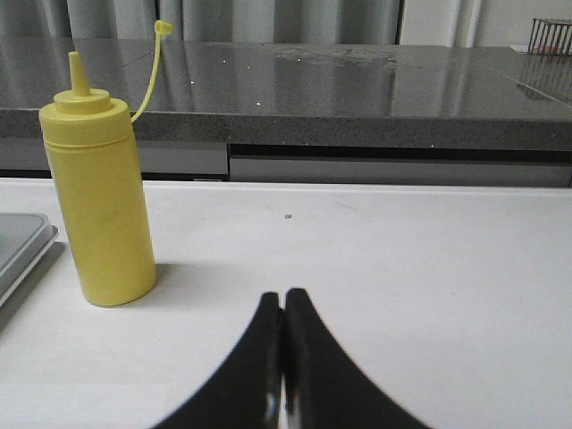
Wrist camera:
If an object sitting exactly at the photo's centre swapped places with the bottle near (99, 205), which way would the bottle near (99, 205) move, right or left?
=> right
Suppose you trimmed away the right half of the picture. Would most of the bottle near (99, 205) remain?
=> yes
